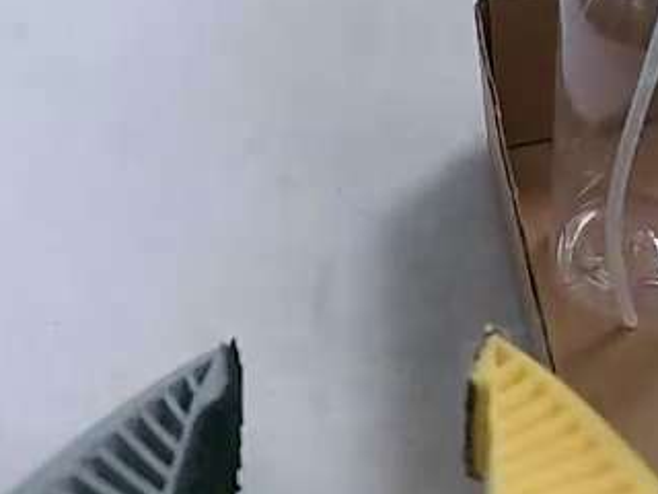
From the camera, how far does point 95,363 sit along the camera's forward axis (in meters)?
0.302

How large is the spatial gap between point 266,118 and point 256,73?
0.088 ft

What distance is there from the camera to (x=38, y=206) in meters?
0.349

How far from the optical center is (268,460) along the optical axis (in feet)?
0.891

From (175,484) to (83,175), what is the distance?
268 mm

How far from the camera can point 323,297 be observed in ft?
0.991

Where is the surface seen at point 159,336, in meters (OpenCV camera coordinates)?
(-0.055, 0.029, 0.304)

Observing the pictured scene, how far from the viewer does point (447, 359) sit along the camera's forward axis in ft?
0.921

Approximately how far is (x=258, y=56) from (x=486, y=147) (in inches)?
4.22

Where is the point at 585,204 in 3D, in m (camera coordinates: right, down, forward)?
(0.068, -0.011, 0.247)

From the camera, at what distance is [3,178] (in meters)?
0.363

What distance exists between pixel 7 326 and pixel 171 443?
0.746 feet

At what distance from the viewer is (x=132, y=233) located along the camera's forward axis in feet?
1.092

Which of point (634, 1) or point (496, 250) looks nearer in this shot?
point (634, 1)

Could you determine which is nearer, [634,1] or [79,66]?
[634,1]

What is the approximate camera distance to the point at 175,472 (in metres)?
0.106
